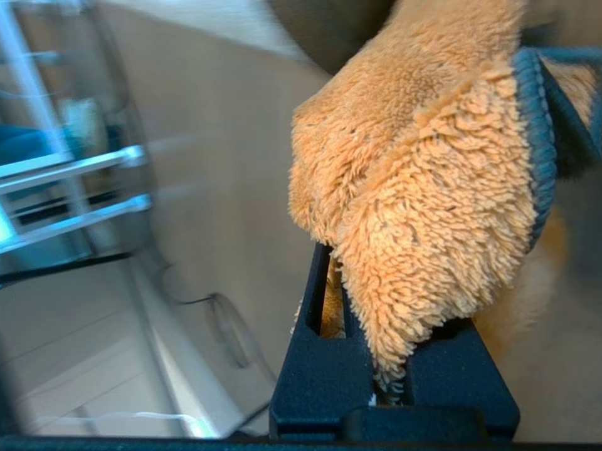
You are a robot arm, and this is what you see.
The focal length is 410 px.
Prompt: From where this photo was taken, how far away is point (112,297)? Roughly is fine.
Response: About 2.0 metres

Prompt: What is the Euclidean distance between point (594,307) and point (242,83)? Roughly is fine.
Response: About 0.4 metres

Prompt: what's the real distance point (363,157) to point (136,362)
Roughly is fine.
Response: About 2.4 metres

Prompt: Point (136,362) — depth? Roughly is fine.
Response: About 2.2 metres

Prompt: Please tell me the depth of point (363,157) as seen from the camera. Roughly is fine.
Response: About 0.1 metres

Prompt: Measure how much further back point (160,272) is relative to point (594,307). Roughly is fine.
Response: About 1.2 metres

